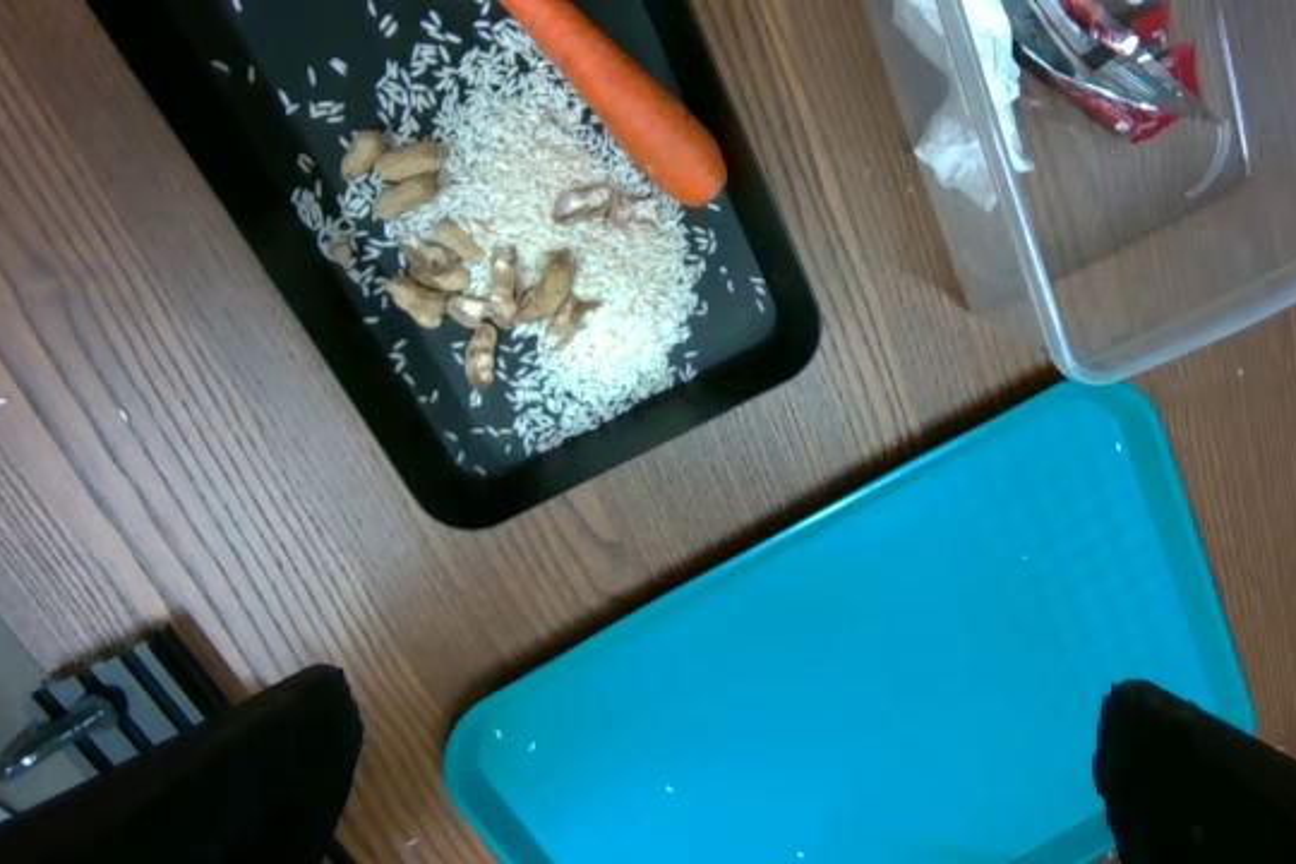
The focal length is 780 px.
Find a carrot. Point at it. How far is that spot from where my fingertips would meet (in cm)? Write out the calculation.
Where the fingertips would meet: at (723, 710), depth ≈ 9.5 cm
Carrot: at (666, 140), depth ≈ 31.1 cm
Forward = object depth − fingertip depth = 31.1 − 9.5 = 21.6 cm
Right of the fingertips ≈ -2.5 cm
Down from the fingertips ≈ -15.1 cm
Distance = √(forward² + right² + down²) = √(21.6² + (-2.5)² + (-15.1)²) = 26.5 cm
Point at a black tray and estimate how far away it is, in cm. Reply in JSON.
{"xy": [478, 481], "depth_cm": 36.0}
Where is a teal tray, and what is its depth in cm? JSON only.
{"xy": [836, 709], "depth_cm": 43.2}
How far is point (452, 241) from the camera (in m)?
0.325
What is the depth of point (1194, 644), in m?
0.462
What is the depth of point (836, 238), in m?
0.359
